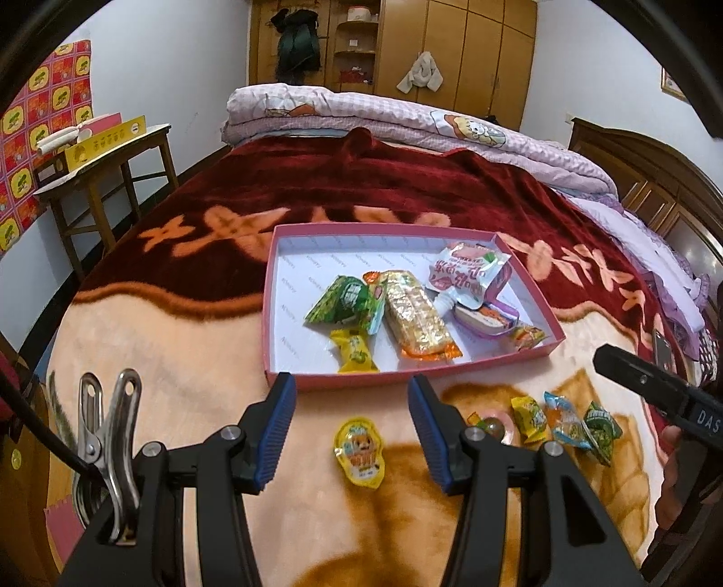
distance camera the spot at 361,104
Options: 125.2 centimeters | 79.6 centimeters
79.6 centimeters
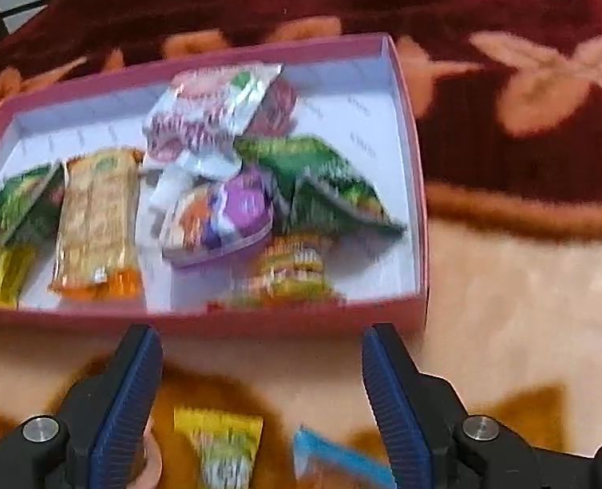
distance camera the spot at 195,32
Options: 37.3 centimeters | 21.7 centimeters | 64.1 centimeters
37.3 centimeters
